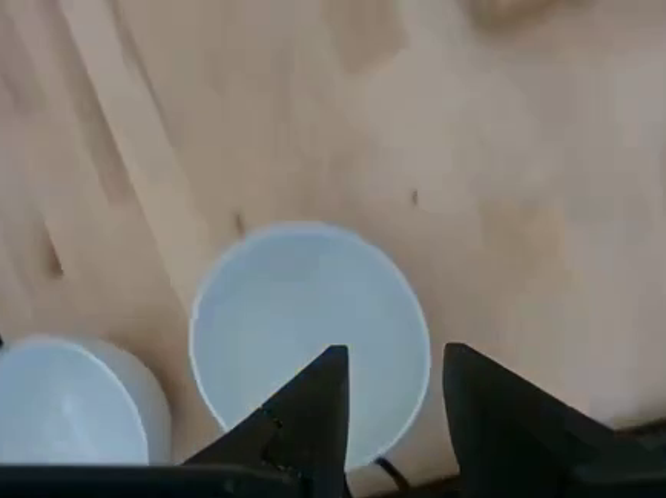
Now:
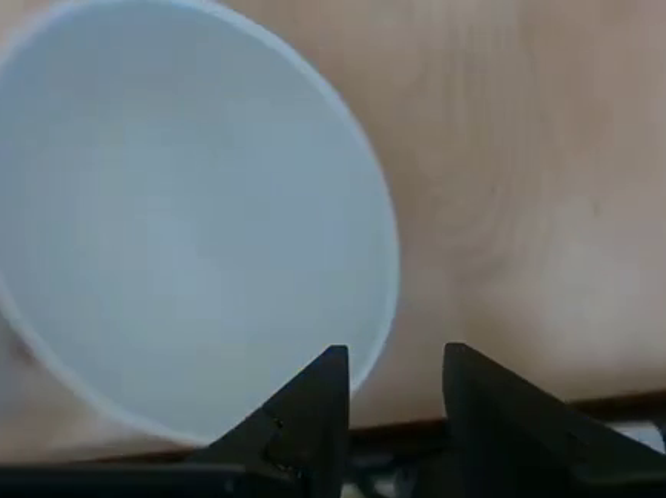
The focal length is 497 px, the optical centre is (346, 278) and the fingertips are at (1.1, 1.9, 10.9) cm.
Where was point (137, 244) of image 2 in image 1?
[272, 360]
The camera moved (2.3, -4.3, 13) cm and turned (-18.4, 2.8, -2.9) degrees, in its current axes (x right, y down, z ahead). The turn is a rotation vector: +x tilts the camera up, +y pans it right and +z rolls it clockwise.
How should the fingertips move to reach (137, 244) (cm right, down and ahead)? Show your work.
In image 1: (272, 360)
Lens distortion: small
Corrected for the turn = (272, 360) rotated by (18.4, -2.8, 2.9) degrees = (247, 195)
Parallax in x = 247 - 137 = 110 px
Pixels from centre = 247 - 346 = -99 px
Depth = (focal length × move right - pixels from centre × move ahead) / parallax = (497 × 2.3 - (-99) × 13) / 110 = (1143.1 - (-1287)) / 110 = 2430.1 / 110 = 22.1 cm
Right of the camera = (x - centre x) × depth / focal length = (137 - 346) × 22.1 / 497 = -9.3 cm
Down from the camera = (y - centre y) × depth / focal length = (244 - 278) × 22.1 / 497 = -1.5 cm
Offset = (right, down, depth) - fingertips = (-9.3, -1.5, 22.1) - (1.1, 1.9, 10.9) = (-10.4, -3.4, 11.2) cm
Would the fingertips close on that exact spot? no
